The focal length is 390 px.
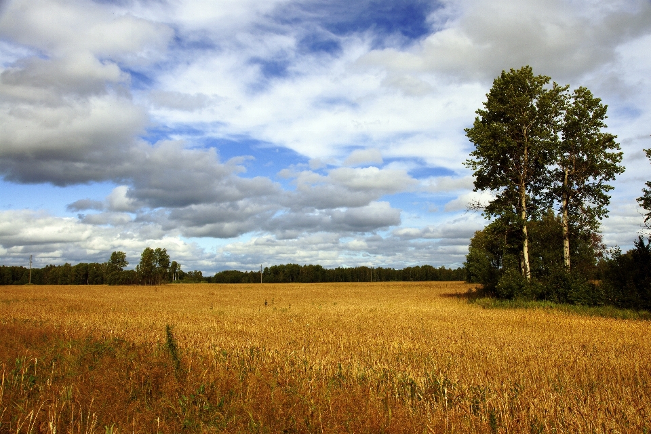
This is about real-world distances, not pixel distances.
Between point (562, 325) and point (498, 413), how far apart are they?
43.1ft

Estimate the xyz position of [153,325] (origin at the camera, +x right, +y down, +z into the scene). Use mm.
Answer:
(-7889, 4963, 17922)

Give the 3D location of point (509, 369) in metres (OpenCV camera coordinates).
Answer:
(4.45, 3.70, 9.44)

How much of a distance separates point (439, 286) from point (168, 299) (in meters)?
47.6

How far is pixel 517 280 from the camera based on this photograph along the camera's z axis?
86.8 ft

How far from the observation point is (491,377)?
348 inches

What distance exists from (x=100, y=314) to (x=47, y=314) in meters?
2.79

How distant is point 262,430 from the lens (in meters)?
5.83

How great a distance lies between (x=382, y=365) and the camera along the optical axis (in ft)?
31.6

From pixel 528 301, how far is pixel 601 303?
390cm

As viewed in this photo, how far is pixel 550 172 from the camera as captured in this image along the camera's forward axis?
27688mm

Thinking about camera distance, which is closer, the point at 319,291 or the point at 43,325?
the point at 43,325

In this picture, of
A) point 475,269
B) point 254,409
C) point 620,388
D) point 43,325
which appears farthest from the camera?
point 475,269

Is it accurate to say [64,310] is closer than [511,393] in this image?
No

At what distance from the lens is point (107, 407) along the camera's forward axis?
660 cm

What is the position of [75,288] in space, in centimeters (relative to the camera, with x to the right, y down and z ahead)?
(-4623, 1323, 7225)

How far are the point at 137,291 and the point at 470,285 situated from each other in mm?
56431

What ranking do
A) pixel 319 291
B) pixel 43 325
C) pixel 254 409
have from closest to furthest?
pixel 254 409 → pixel 43 325 → pixel 319 291

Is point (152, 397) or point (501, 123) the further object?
point (501, 123)

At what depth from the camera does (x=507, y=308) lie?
2458 cm

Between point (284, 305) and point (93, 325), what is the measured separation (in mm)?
15136

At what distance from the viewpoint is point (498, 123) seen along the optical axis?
2852 centimetres

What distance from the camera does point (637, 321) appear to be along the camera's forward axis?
61.5ft
